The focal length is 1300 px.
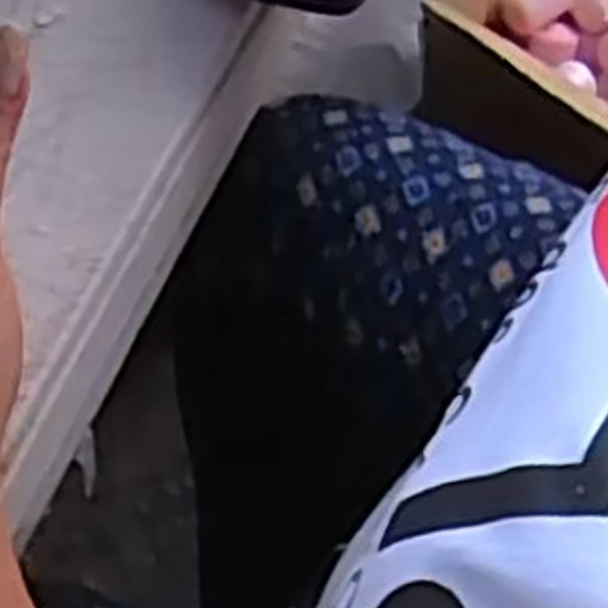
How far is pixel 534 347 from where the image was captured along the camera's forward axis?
0.287 meters

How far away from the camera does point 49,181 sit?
0.433 metres

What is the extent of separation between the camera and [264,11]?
475 mm

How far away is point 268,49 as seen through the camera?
480 millimetres

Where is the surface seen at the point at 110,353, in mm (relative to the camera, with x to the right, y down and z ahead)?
(-64, 17, 435)

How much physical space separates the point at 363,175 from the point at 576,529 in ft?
1.287

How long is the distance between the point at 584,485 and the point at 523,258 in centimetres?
32.9

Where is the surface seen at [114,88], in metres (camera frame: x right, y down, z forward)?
(-0.065, -0.074, 0.456)

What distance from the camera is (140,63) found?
45.9 cm

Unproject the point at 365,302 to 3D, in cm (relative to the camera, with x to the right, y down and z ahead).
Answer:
(2.8, 0.0, 57.4)

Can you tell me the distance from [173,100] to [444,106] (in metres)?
0.411

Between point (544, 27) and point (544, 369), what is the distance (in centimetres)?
75.3

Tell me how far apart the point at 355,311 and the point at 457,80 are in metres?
0.303

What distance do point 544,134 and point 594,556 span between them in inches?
26.09

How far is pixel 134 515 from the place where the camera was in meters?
1.165

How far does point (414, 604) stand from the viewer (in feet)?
0.825

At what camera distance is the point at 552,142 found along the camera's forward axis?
0.852 m

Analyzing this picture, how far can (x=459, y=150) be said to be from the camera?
0.616m
